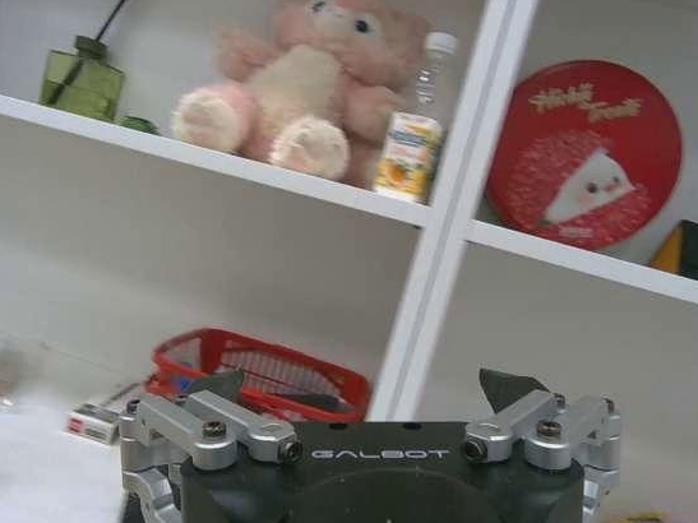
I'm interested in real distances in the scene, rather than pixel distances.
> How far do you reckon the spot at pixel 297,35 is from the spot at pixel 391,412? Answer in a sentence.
I get 43.5 centimetres.
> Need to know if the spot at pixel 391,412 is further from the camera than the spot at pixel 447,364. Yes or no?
No.
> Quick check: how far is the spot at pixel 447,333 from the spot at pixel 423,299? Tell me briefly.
24.6 centimetres or so.
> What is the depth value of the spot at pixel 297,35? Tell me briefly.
About 58.4 centimetres.
